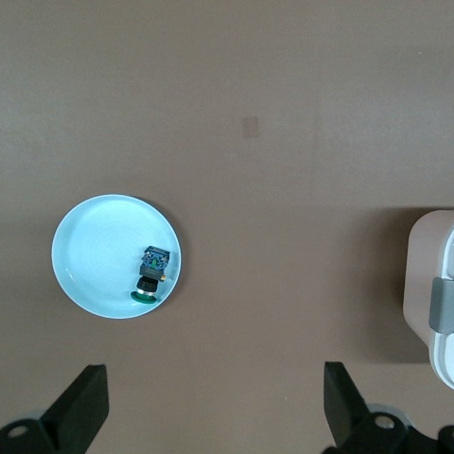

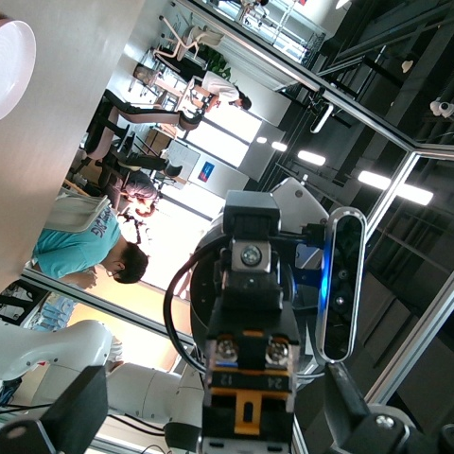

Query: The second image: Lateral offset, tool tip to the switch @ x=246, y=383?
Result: right: 12 mm
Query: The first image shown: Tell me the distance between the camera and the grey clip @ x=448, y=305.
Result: about 410 mm
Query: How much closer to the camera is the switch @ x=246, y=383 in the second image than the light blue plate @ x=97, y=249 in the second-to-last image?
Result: 426 mm
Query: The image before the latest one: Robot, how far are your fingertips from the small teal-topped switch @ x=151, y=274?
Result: about 375 mm
